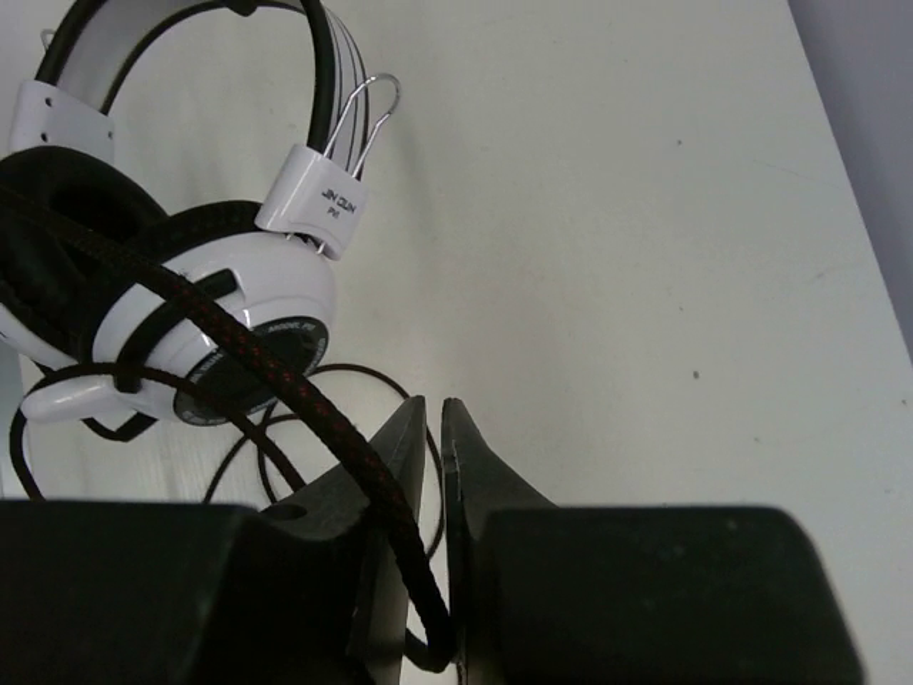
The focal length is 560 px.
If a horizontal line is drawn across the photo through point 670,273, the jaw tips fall below it.
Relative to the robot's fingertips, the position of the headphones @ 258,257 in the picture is higher.
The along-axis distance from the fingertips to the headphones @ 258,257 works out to 7.2 cm.
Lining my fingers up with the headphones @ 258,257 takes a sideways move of 6.6 cm left.
